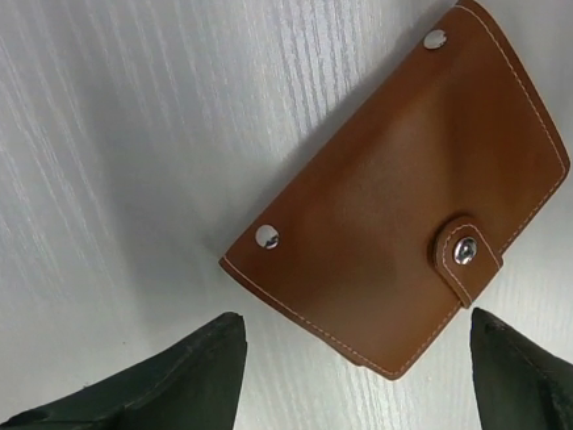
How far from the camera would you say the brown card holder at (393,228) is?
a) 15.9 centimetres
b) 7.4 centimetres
a
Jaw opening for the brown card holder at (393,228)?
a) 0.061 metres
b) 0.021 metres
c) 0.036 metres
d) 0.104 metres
d
